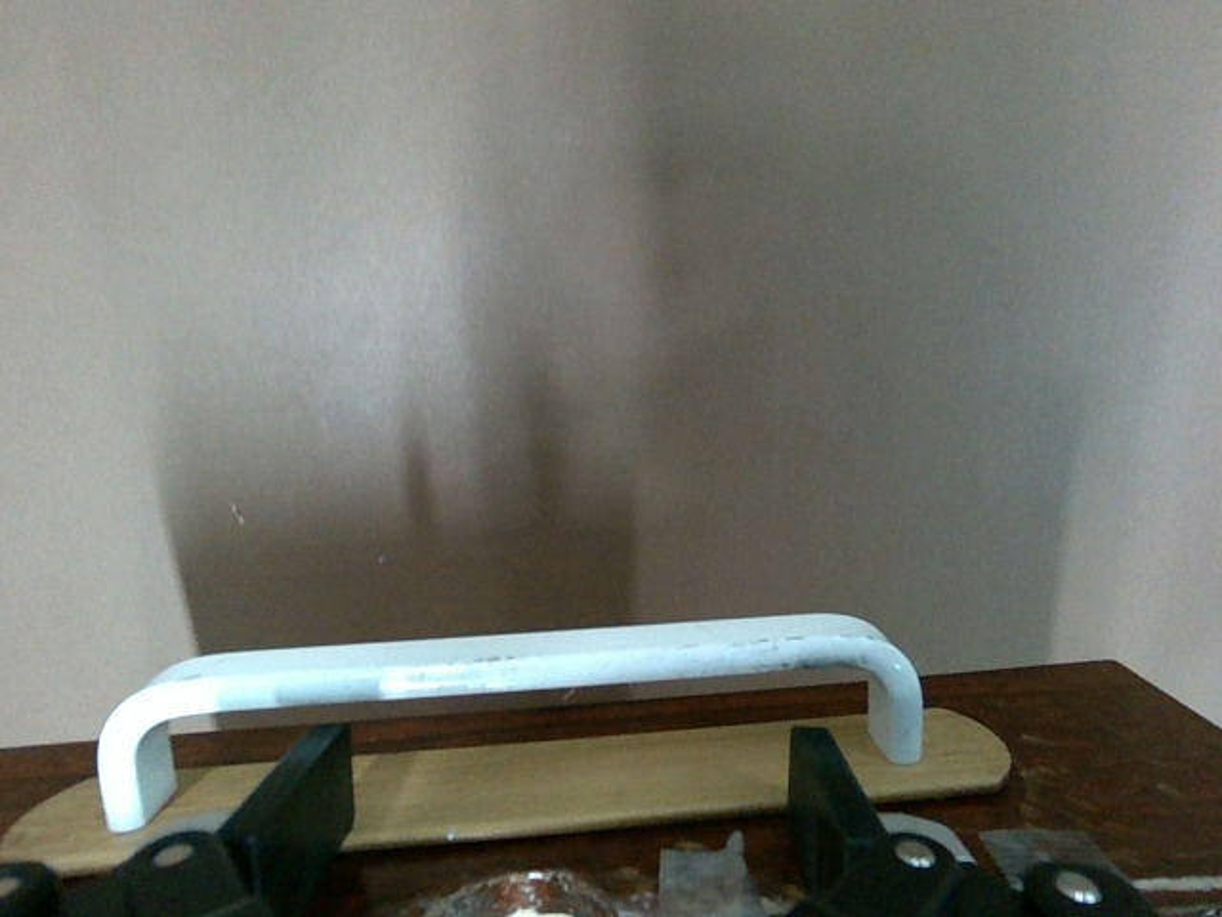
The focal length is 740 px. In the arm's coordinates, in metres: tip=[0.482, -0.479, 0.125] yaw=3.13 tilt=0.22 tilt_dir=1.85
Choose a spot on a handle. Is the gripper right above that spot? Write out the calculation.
Handle: pixel (516, 660)
Going straight down, the gripper lands at: (568, 526)
Error right in the picture ≈ -0.010 m
Error up in the picture ≈ 0.025 m (measured parallel to the ground, though from here the point appears below the landing spot)
Picture right, in the arm's axes = (cos(yaw), sin(yaw)) = (cos(3.13), sin(3.13)) = (-1.000, 0.012)
Picture up, in the arm's axes = (-sin(yaw), cos(yaw)) = (-0.012, -1.000)
Move = error right * picture right + error up * picture up = -0.010 * (-1.000, 0.012) + 0.025 * (-0.012, -1.000) = (0.010, -0.025) m
Goal = tip + move = (0.482, -0.479) + (0.010, -0.025) = (0.492, -0.504) m
Distance to move = sqrt(0.010^2 + (-0.025)^2) = 0.027 m
Lined up (within 0.02 m)? 0.027 >= 0.02, so no
